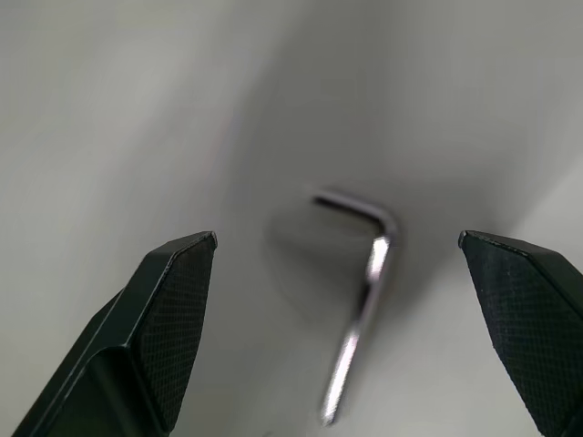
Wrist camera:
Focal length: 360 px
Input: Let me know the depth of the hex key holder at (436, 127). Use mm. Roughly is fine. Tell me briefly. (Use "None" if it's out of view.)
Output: None
Input: Do you have the loose hex key in sight? (Y/N)
Output: Y
Input: does the spot at pixel (566, 265) exceed 40 mm in distance from the camera
(Y/N)
Output: Y
